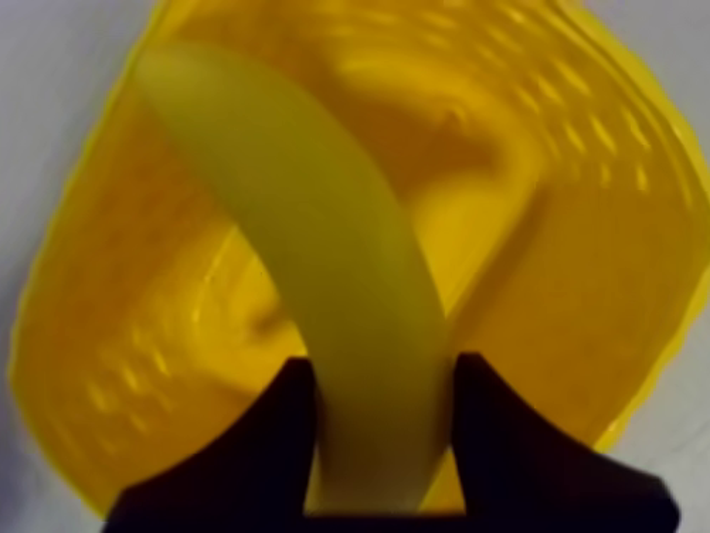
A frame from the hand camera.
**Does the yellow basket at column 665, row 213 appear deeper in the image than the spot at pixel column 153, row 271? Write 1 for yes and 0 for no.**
0

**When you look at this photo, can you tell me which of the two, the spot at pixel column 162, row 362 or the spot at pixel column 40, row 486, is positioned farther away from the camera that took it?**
Between the spot at pixel column 162, row 362 and the spot at pixel column 40, row 486, the more distant from the lens is the spot at pixel column 40, row 486.

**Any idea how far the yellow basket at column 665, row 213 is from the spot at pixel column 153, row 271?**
The distance separating the yellow basket at column 665, row 213 and the spot at pixel column 153, row 271 is roughly 0.208m.

